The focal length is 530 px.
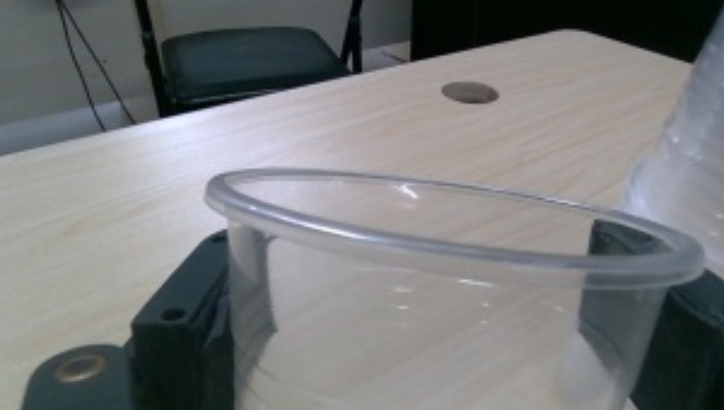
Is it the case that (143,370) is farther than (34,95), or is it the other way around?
(34,95)

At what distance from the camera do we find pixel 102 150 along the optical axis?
35.7cm

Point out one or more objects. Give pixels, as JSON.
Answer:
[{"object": "clear cup", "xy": [442, 334]}]

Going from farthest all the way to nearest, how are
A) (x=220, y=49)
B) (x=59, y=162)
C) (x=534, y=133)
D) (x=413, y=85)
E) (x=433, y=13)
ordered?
(x=433, y=13), (x=220, y=49), (x=413, y=85), (x=534, y=133), (x=59, y=162)

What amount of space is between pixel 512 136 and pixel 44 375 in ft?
1.189

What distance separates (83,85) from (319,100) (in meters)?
1.121

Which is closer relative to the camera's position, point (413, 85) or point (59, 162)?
point (59, 162)

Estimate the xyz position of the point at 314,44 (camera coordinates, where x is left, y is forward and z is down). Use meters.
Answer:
(0.111, 1.263, -0.381)

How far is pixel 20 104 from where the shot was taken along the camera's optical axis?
126.4 centimetres

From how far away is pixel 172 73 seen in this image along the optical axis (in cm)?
110.6

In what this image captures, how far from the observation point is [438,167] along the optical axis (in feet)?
1.136

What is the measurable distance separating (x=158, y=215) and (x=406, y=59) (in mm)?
1697

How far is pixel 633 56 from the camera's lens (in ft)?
1.786

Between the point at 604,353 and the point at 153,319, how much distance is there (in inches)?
2.27

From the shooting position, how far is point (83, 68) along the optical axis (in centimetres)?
130.3

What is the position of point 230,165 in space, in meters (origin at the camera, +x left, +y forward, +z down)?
(0.085, 0.343, -0.026)

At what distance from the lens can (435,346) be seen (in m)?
0.060

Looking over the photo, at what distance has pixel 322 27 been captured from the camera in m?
1.631
